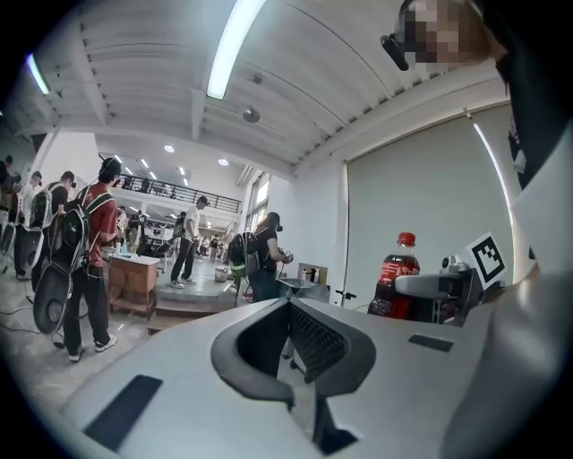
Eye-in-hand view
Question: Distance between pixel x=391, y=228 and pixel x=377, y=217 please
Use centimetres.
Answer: Around 20.7 centimetres.

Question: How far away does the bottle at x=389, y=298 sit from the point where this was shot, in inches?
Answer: Around 6.0 inches.

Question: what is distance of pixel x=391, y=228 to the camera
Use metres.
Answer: Around 1.182 metres.

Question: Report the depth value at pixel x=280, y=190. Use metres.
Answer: Around 3.032 metres.

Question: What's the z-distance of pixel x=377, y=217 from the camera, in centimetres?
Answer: Around 133.5 centimetres.

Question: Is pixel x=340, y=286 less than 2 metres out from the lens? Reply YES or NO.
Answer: YES.

